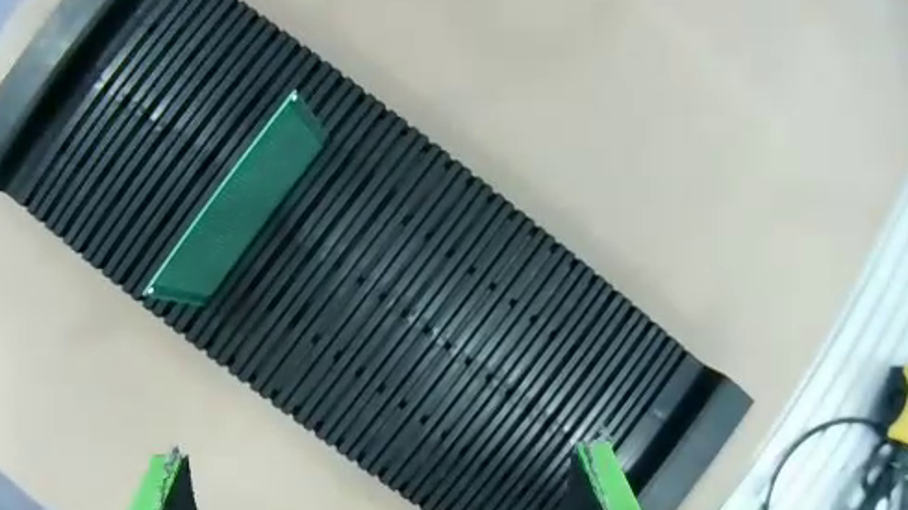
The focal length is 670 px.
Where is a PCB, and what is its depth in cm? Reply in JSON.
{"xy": [234, 201], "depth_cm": 32.3}
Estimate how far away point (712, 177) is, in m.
0.41
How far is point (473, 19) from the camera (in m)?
0.40
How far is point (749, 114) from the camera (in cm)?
41.5
